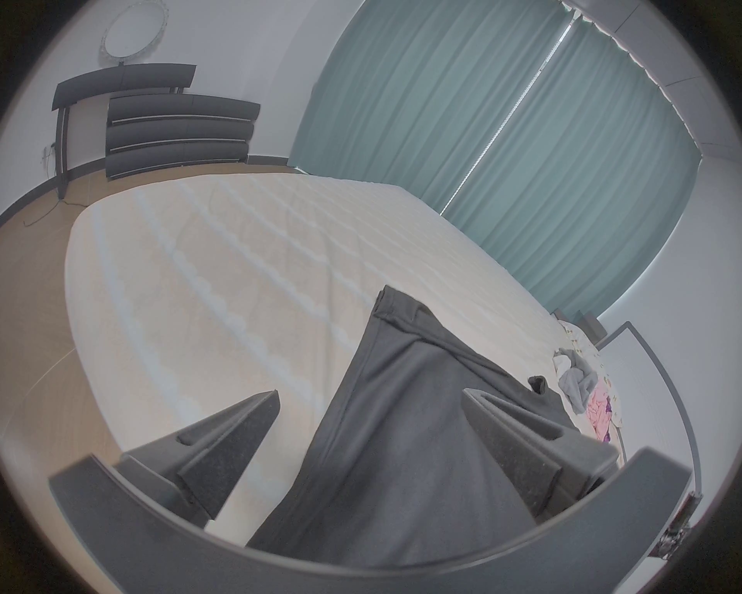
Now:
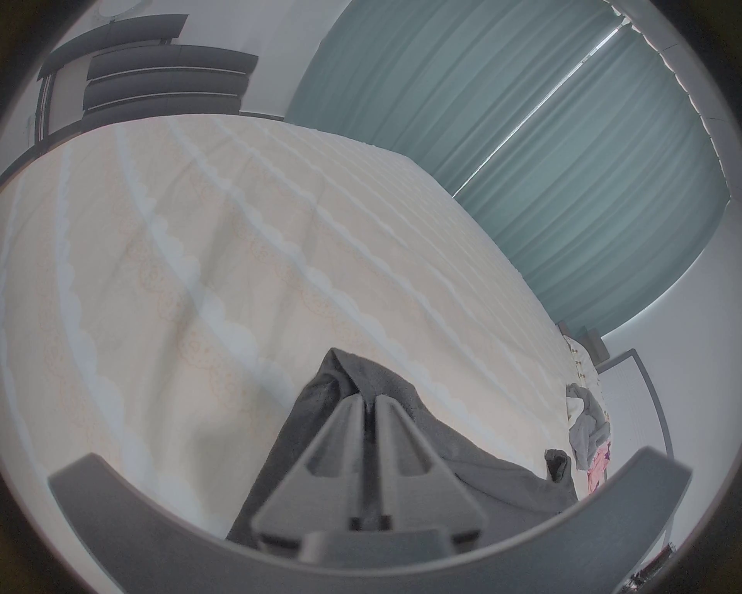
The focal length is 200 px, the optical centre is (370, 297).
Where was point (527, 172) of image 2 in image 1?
[502, 183]
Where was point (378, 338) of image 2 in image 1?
[401, 290]
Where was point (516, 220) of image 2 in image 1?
[499, 225]
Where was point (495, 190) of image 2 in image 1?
[477, 203]
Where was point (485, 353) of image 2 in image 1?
[463, 308]
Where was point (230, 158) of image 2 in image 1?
[304, 208]
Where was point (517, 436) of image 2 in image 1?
[494, 354]
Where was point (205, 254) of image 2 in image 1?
[324, 255]
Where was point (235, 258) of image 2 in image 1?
[336, 257]
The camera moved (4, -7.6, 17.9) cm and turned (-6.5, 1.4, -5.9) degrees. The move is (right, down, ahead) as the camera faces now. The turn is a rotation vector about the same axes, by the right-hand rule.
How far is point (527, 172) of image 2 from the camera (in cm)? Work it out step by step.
In image 1: (502, 183)
Lens distortion: too large to triangulate
Depth by eye ≈ 89.0 cm
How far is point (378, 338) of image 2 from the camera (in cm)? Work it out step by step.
In image 1: (401, 290)
Lens distortion: small
With the camera's turn undone = (401, 290) rotated by (6.5, -1.4, 5.9) degrees = (398, 270)
Disparity in y = 270 − 338 = -68 px
Pixels from centre = 270 − 297 = -27 px
Depth = (focal length × move down − pixels from centre × move ahead) / disparity = (200 × (-7.6) − (-27) × 17.9) / (-68) = (-1520 − (-483.3)) / (-68) = -1036.7 / (-68) = 15.2 cm
